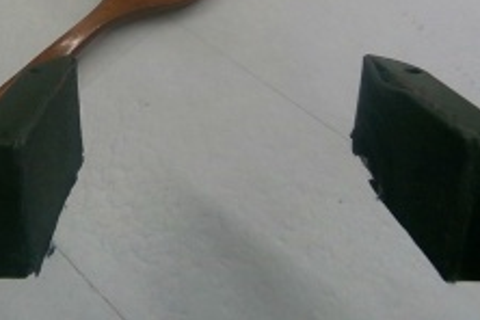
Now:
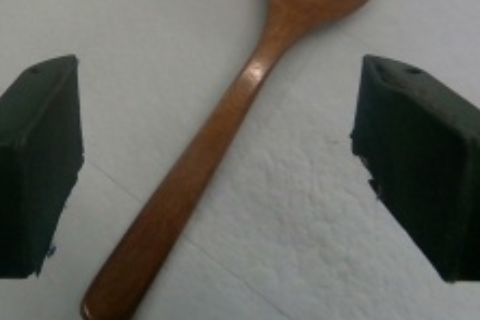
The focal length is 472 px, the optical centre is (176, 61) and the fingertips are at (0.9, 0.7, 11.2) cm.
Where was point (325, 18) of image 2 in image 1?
[156, 4]
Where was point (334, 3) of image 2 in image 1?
out of view
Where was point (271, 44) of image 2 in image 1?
[101, 16]
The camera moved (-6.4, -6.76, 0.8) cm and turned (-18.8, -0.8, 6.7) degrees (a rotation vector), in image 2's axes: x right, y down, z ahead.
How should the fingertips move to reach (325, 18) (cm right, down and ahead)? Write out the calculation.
In image 1: (156, 4)
Lens distortion: small
Corrected for the turn = (156, 4) rotated by (18.8, 0.8, -6.7) degrees = (144, -163)
Shift in x = 144 - 325 = -181 px
Pixels from centre = 144 - 176 = -32 px
Depth = (focal length · move right - pixels from centre · move ahead) / shift = (472 · (-6.4) - (-32) · 0.8) / (-181) = (-3020.8 - (-25.6)) / (-181) = -2995.2 / (-181) = 16.5 cm
Right of the camera = (x - centre x) · depth / focal length = (325 - 176) · 16.5 / 472 = 5.2 cm
Down from the camera = (y - centre y) · depth / focal length = (18 - 61) · 16.5 / 472 = -1.5 cm
Offset = (right, down, depth) - fingertips = (5.2, -1.5, 16.5) - (0.9, 0.7, 11.2) = (4.3, -2.2, 5.3) cm
If I closed now, would that point be between the fingertips? no
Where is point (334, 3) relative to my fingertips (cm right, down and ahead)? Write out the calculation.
In image 1: out of view, so can't triangulate
Depth ≈ 16.7 cm
Right of the camera = (x - centre x) · depth / focal length = (334 - 176) · 16.7 / 472 = 5.6 cm
Down from the camera = (y - centre y) · depth / focal length = (3 - 61) · 16.7 / 472 = -2.1 cm
Offset = (right, down, depth) - fingertips = (5.6, -2.1, 16.7) - (0.9, 0.7, 11.2) = (4.7, -2.8, 5.5) cm
If I closed now, would that point be between the fingertips? no
